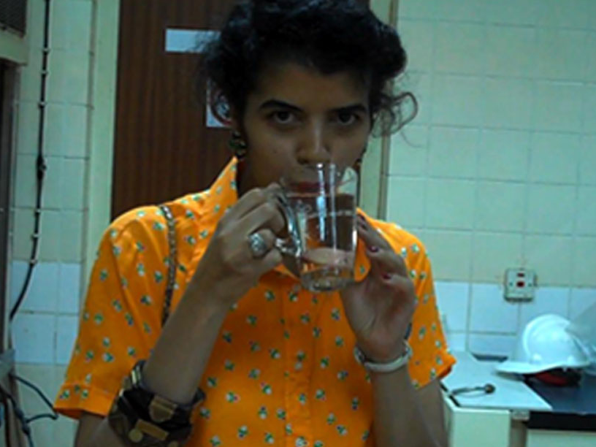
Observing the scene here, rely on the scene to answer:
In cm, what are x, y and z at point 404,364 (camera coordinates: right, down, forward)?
(13, 17, 91)

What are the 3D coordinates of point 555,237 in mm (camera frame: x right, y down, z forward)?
(770, 40, 2266)

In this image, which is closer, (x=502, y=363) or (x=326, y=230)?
(x=326, y=230)

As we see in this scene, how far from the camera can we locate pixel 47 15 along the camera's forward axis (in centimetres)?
216

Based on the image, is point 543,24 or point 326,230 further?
point 543,24

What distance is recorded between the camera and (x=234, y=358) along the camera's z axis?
90 cm

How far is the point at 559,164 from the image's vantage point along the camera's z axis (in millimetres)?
2243

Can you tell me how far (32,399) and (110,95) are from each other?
36.2 inches

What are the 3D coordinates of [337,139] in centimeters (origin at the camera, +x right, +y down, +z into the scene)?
(5, -10, 90)

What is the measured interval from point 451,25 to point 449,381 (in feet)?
3.31

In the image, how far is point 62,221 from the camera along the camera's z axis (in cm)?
220

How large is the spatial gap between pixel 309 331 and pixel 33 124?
1.49m

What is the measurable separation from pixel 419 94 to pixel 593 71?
0.52m

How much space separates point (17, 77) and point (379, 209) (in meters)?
1.10

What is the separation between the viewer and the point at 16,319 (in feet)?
7.24

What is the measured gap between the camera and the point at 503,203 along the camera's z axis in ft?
7.39

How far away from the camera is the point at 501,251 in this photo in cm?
226

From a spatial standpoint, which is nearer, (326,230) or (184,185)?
(326,230)

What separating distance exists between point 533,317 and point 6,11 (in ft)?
5.54

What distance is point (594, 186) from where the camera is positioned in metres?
2.25

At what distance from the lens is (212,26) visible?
1147 mm
